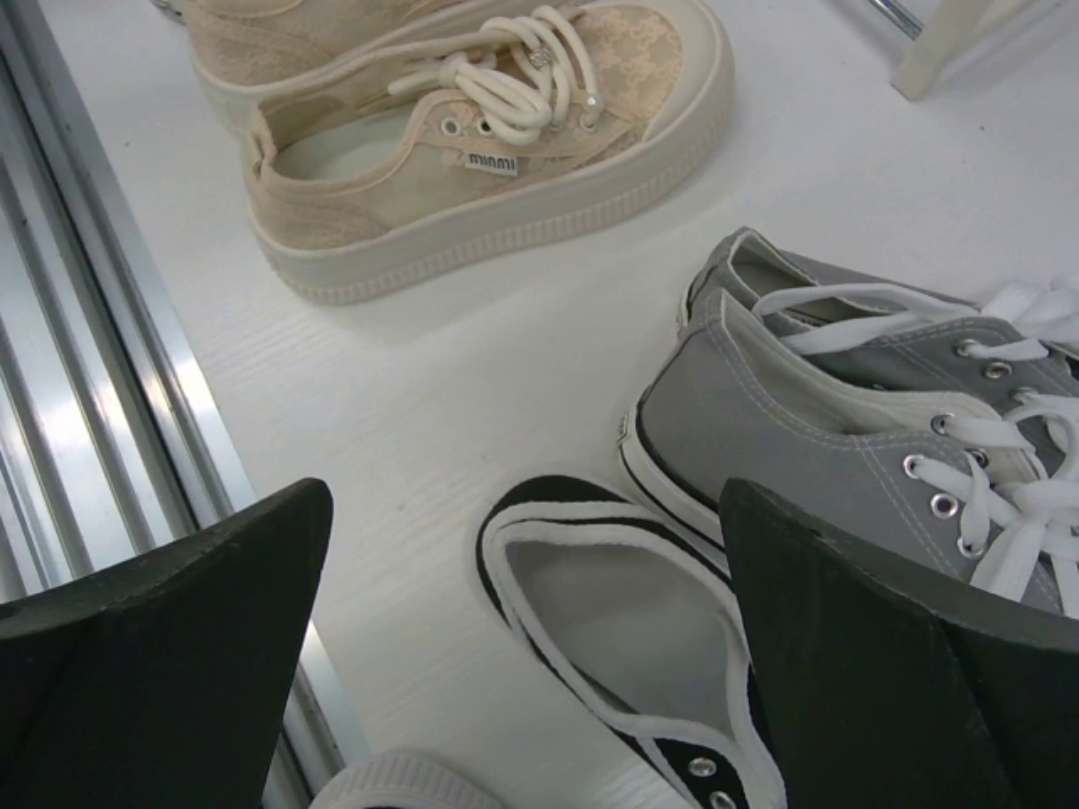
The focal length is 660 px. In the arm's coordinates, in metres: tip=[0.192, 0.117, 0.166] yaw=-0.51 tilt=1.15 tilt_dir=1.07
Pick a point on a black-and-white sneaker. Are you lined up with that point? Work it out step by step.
Black-and-white sneaker: at (619, 607)
Where the gripper would land if lowered vertically: (527, 532)
Offset right in the image: about 0.039 m
Offset up in the image: about -0.025 m
Image right, in the arm's axes = (cos(yaw), sin(yaw)) = (cos(-0.51), sin(-0.51)) = (0.873, -0.488)
Image up, in the arm's axes = (-sin(yaw), cos(yaw)) = (0.488, 0.873)
Move = offset right * image right + offset up * image up = 0.039 * (0.873, -0.488) + (-0.025) * (0.488, 0.873) = (0.022, -0.041) m
Goal = tip + move = (0.192, 0.117) + (0.022, -0.041) = (0.214, 0.076) m
Distance to move = sqrt(0.022^2 + (-0.041)^2) = 0.047 m
Lined up (within 0.02 m)? 0.047 >= 0.02, so no
